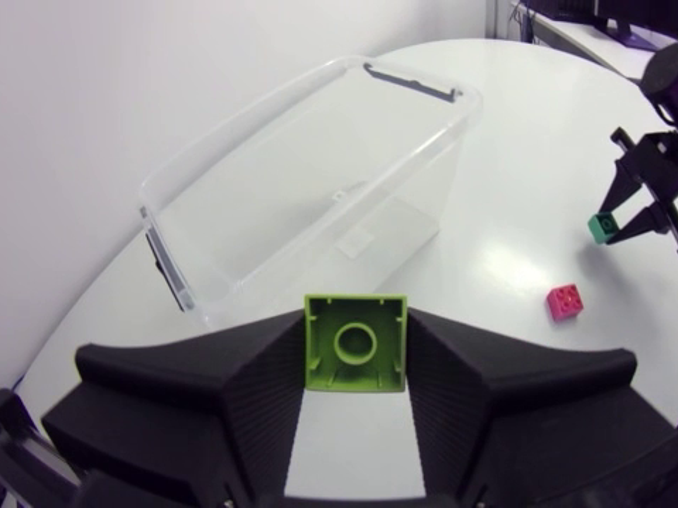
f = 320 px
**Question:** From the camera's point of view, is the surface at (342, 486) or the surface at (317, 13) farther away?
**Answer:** surface at (317, 13)

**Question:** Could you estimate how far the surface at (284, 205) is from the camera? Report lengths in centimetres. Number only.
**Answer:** 39.6

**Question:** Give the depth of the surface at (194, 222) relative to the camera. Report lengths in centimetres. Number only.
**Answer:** 31.6

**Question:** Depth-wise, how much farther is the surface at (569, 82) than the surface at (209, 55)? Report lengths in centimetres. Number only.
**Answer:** 8.6

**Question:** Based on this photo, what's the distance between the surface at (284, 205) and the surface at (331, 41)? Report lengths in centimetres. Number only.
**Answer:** 45.6

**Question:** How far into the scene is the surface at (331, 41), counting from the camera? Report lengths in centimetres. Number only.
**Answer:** 59.6

